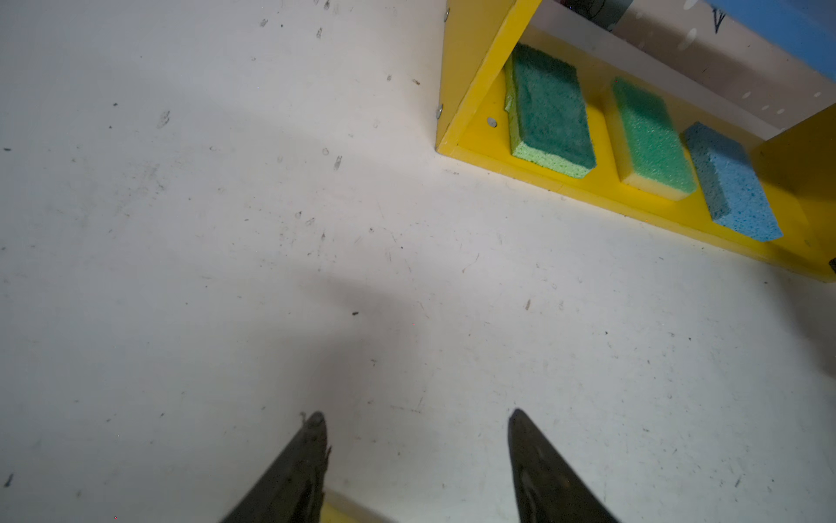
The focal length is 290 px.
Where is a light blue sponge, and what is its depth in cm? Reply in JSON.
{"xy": [736, 197], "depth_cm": 29.5}
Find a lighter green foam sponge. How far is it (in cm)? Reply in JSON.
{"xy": [654, 166], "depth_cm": 25.9}
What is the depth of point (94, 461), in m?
0.113
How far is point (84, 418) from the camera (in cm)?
11.6
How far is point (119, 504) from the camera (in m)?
0.111
